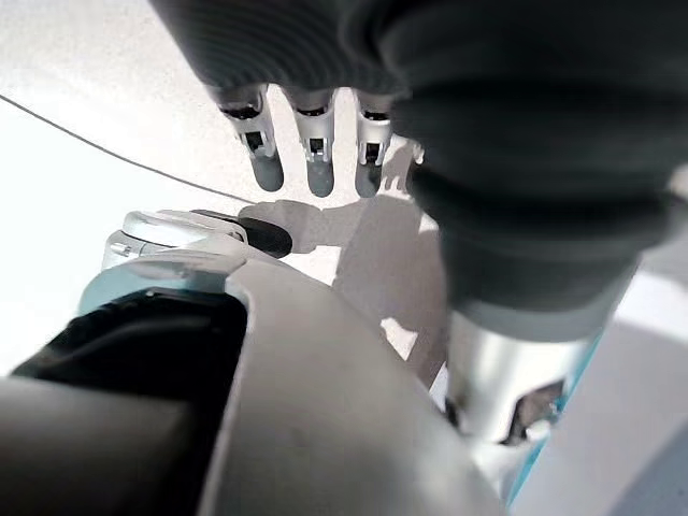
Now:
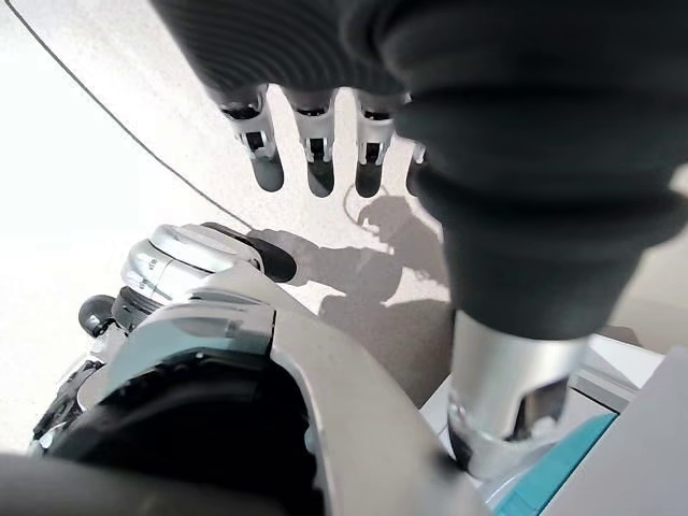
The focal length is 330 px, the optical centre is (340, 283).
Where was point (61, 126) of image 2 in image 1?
[30, 161]
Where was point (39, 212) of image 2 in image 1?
[42, 249]
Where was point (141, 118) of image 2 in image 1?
[97, 128]
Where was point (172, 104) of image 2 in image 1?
[121, 104]
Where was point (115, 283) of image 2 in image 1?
hidden
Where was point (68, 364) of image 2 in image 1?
hidden
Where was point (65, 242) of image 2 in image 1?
[75, 270]
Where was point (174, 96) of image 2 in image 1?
[120, 94]
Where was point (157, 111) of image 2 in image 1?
[109, 115]
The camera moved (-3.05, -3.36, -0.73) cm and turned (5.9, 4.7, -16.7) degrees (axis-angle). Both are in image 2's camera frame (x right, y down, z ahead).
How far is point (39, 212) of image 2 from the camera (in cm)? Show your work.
Match in image 1: (42, 249)
Lens distortion: small
Corrected for the turn = (42, 249) rotated by (-5.9, -4.7, 16.7) degrees = (15, 188)
Disparity in x = 15 - 39 = -24 px
Pixels from centre = 15 - 340 = -325 px
Depth = (focal length × move right - pixels from centre × move ahead) / disparity = (330 × (-3.05) - (-325) × (-0.73)) / (-24) = (-1006.5 - 237.25) / (-24) = -1243.75 / (-24) = 51.8 cm
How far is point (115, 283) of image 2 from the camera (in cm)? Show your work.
Match in image 1: hidden, so can't triangulate
Depth ≈ 57.1 cm
